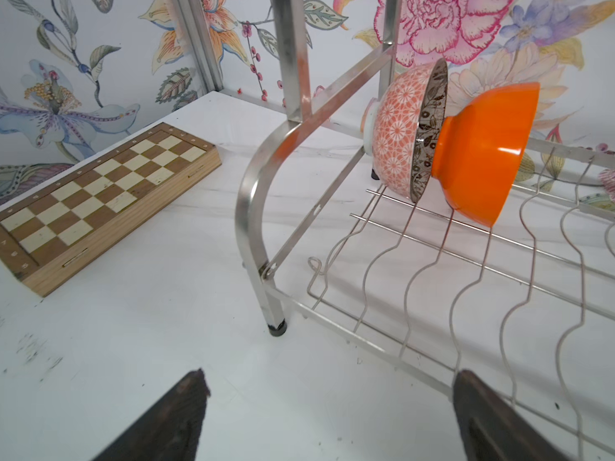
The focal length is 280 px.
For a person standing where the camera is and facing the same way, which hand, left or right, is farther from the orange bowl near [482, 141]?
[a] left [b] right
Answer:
a
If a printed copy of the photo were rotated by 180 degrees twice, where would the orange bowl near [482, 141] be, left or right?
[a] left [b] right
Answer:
b
